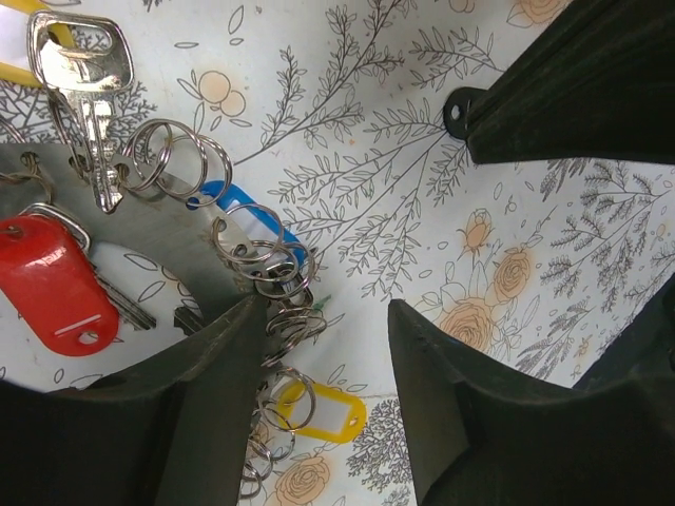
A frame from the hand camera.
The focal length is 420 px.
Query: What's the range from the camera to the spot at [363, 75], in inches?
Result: The depth is 6 in.
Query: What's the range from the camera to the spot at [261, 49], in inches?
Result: The depth is 5 in.
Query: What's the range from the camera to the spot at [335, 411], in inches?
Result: The depth is 7 in.
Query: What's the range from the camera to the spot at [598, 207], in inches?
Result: The depth is 9 in.
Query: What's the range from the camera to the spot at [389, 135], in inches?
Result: The depth is 6 in.
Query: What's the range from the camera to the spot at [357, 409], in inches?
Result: The depth is 8 in.
